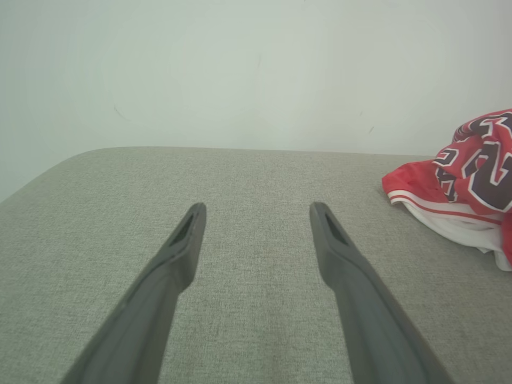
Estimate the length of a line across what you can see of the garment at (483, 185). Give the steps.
Real size ≈ 14.3 cm
Edges: (464, 124), (510, 270)
Apparent size = √((510 - 464)² + (270 - 124)²) = 153 px
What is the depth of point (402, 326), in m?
0.059
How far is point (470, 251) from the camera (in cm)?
23.8
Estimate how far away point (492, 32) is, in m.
0.485
